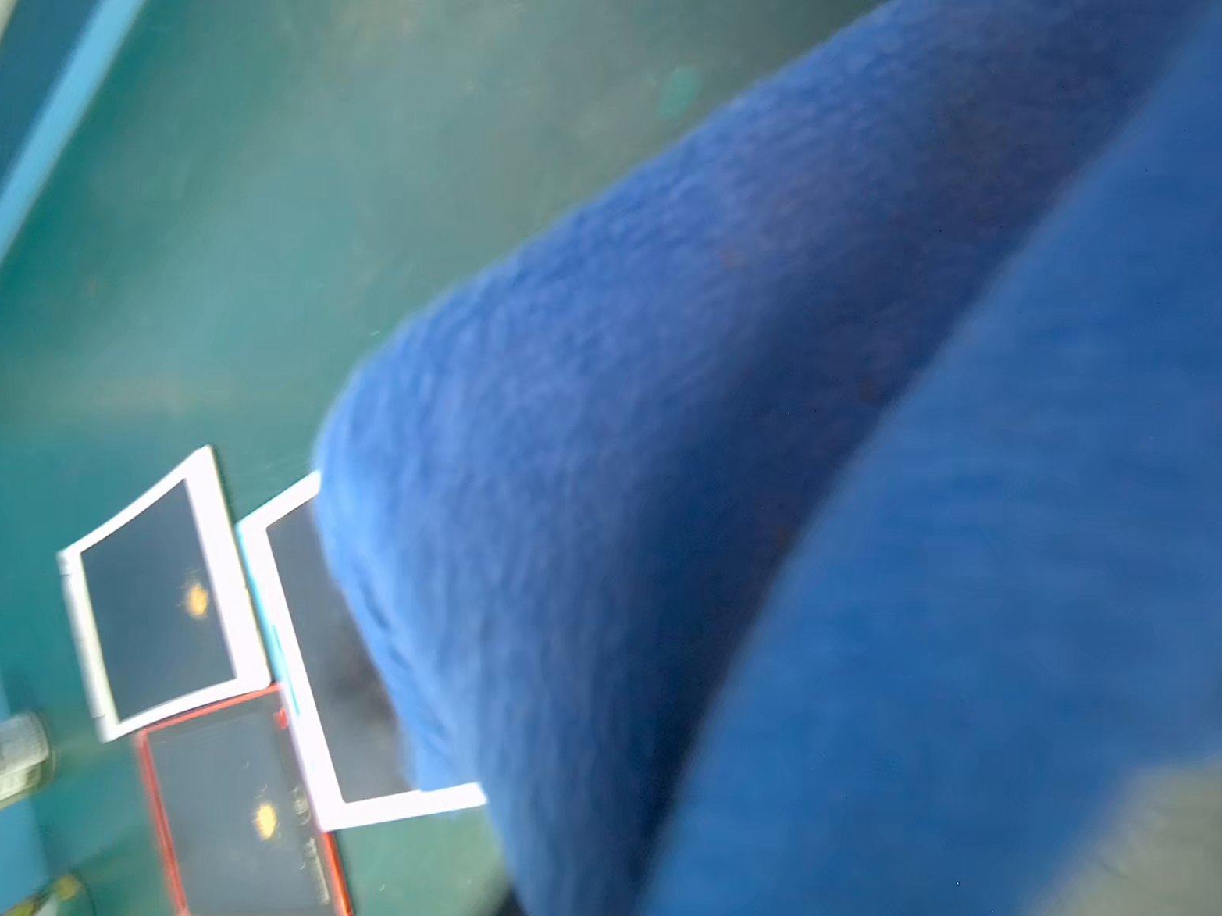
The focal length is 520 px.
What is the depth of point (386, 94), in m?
0.274
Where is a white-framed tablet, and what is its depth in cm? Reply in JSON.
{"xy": [151, 574], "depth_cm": 40.1}
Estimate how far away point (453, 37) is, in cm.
25.5
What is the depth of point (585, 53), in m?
0.226
